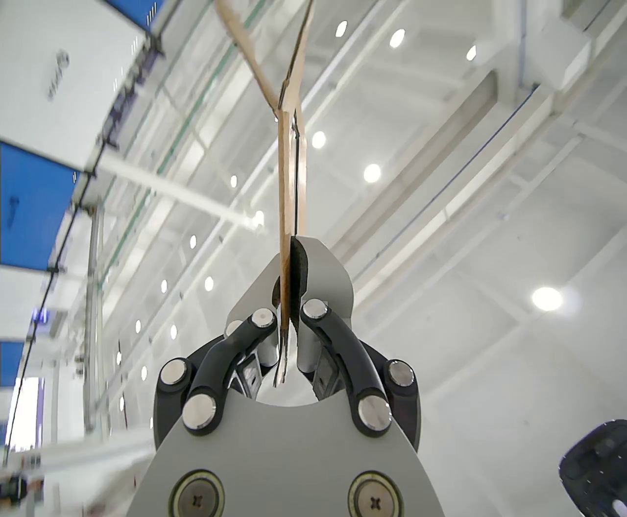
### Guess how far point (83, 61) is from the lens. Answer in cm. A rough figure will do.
Around 172 centimeters

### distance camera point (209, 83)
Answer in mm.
Around 3844 millimeters

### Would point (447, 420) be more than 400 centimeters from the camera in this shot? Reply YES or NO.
NO

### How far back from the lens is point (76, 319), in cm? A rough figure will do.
Around 582 centimeters

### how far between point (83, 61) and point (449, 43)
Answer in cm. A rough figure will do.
Around 404 centimeters

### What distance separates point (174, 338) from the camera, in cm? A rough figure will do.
Around 551 centimeters

